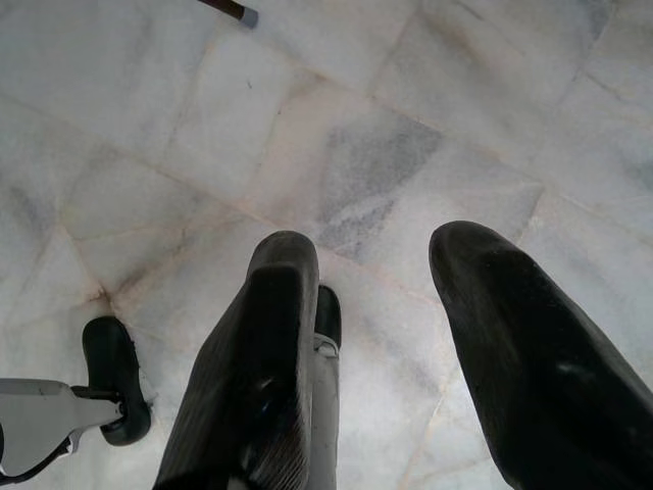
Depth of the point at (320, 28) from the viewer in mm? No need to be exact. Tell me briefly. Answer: The depth is 678 millimetres.
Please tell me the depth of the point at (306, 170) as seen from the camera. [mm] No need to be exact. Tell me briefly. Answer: Close to 650 millimetres.
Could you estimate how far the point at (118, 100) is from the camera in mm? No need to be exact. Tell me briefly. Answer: Around 680 millimetres.
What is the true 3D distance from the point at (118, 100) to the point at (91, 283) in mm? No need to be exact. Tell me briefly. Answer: My estimate is 305 millimetres.
